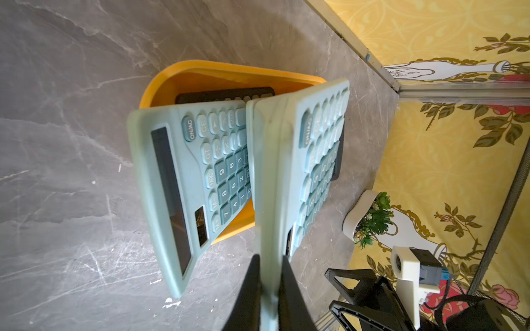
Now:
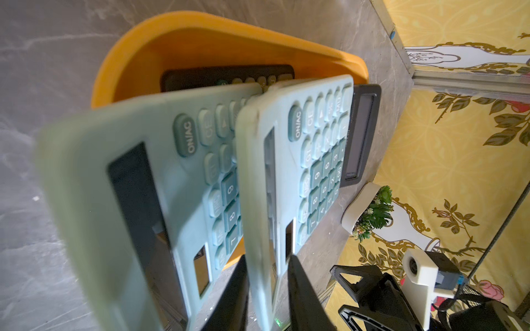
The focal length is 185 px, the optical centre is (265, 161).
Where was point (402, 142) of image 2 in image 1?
[398, 151]
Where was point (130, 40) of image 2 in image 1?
[160, 77]
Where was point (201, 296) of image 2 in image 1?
[201, 246]
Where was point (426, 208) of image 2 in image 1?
[429, 213]
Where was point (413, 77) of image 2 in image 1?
[399, 91]
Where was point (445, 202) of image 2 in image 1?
[446, 206]
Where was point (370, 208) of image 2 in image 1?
[369, 214]
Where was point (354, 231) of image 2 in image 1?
[355, 236]
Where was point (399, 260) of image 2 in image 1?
hidden
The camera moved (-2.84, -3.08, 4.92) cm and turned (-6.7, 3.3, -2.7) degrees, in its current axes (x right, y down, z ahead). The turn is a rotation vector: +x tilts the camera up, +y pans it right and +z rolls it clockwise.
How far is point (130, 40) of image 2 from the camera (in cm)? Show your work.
Match in image 1: (160, 77)
Lens distortion: small, but non-square pixels can throw off triangulation
Depth by eye: about 7.1 cm
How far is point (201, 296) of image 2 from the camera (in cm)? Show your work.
Match in image 1: (201, 246)
Lens distortion: small, but non-square pixels can throw off triangulation
Depth by eye: about 11.0 cm
